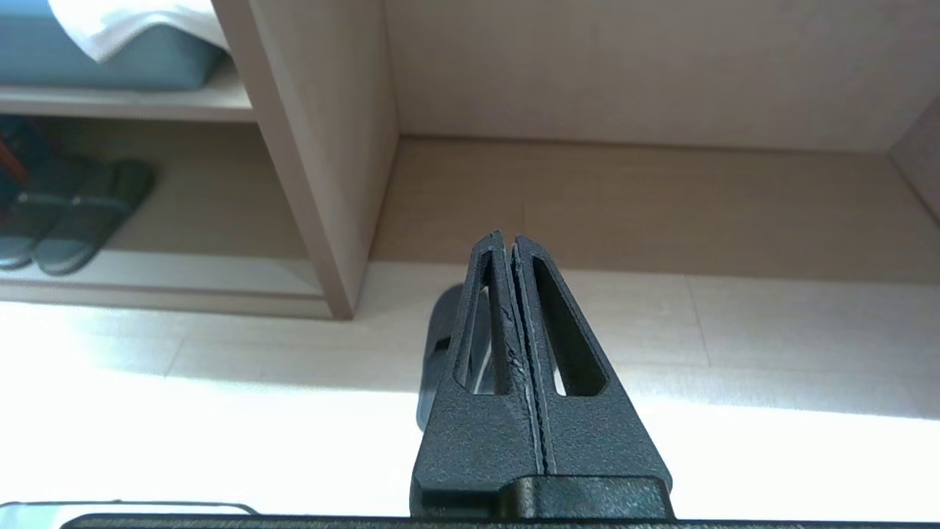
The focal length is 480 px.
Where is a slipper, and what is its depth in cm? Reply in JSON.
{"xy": [115, 188], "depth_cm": 88.9}
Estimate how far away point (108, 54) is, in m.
0.484
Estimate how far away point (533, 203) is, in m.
1.003
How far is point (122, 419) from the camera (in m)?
0.731
